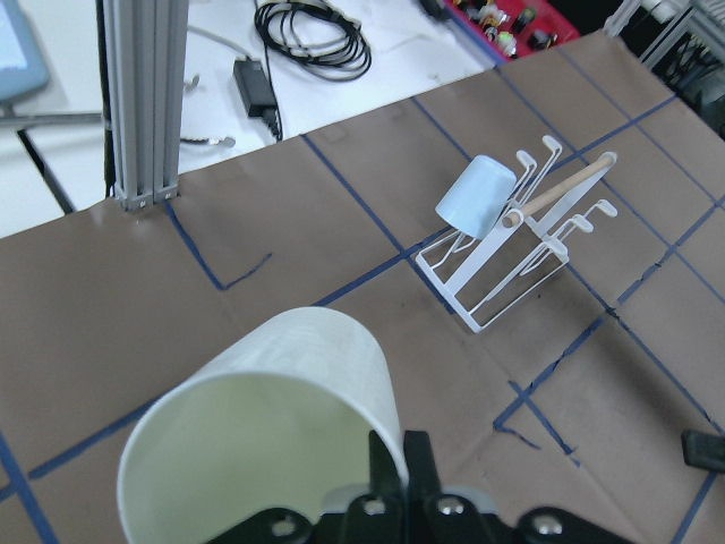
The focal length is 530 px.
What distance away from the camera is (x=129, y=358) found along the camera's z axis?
53.0 centimetres

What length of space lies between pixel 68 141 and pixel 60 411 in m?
0.413

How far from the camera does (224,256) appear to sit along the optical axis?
62.6 cm

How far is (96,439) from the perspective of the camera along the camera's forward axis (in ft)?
1.587

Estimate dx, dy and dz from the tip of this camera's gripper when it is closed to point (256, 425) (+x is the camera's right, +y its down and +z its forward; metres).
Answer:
(-0.053, -0.001, 0.037)

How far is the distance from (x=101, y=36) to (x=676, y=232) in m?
0.951

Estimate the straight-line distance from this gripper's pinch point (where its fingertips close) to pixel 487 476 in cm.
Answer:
47.9

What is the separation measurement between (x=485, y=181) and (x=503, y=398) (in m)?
0.266

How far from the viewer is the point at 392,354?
2.074 ft

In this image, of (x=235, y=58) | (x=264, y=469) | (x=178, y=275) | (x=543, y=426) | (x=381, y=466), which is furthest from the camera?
(x=235, y=58)

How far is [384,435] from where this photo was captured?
0.447ft

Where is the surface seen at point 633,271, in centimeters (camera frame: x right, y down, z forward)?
(44.0, -0.5, 86.2)

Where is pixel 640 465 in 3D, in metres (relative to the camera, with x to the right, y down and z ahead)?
(0.350, 0.243, 0.666)

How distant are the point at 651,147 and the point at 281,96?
756mm

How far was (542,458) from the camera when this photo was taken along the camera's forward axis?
62.6 cm

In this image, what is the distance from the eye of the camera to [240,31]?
961 mm

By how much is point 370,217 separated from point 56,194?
0.413 meters

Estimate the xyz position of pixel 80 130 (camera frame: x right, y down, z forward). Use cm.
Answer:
(-40.0, -20.2, 73.9)

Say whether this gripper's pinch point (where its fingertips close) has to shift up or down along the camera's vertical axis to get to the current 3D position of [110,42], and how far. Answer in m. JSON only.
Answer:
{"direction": "up", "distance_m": 0.251}

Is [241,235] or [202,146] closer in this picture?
[241,235]

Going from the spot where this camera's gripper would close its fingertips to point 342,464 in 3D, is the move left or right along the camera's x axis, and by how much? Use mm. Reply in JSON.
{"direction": "left", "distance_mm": 21}

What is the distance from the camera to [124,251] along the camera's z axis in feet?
1.925

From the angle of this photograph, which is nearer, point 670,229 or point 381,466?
point 381,466

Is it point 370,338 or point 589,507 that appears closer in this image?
point 370,338

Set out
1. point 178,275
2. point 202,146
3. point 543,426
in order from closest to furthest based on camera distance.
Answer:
1. point 178,275
2. point 543,426
3. point 202,146

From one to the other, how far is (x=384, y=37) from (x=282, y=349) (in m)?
1.070

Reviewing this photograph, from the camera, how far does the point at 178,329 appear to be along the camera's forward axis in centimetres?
56.2
